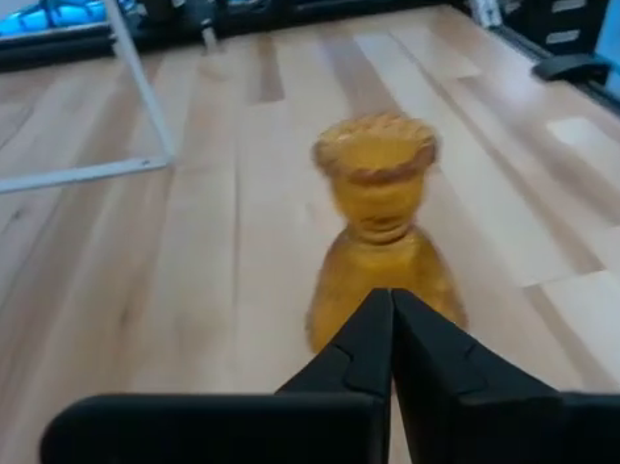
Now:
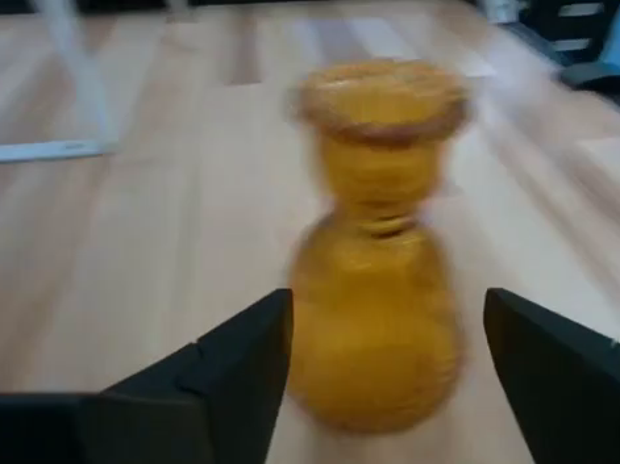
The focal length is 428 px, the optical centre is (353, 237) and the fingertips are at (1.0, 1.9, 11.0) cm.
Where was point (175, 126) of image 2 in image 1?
[220, 141]
